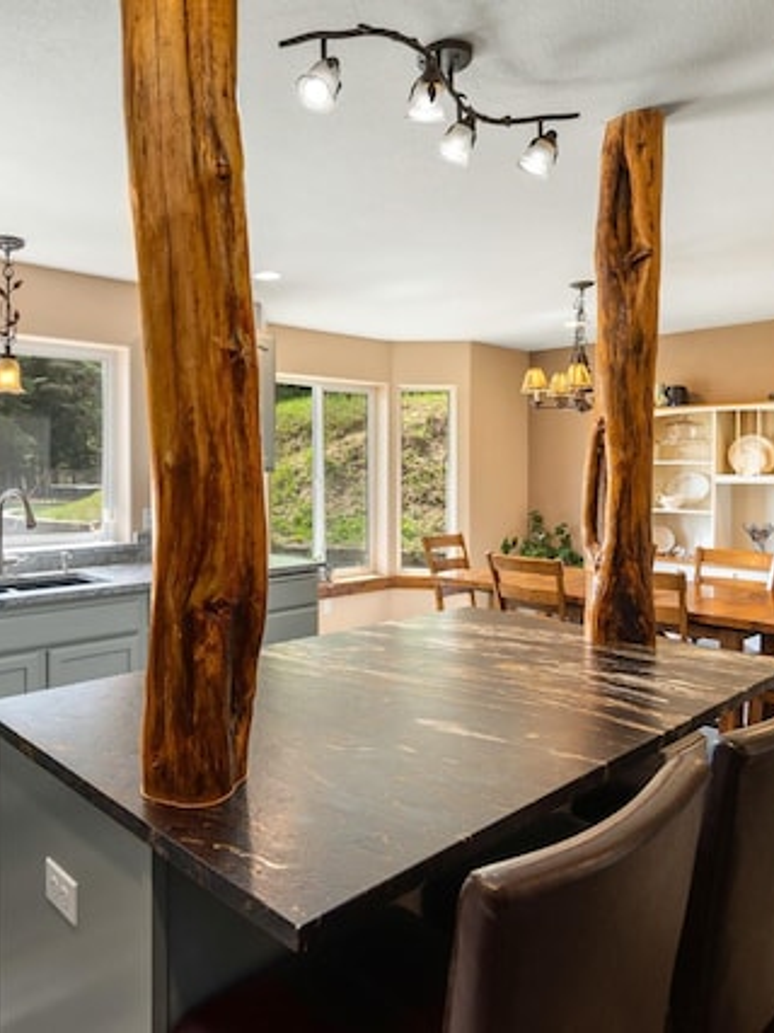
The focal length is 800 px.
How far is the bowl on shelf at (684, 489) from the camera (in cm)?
541.0
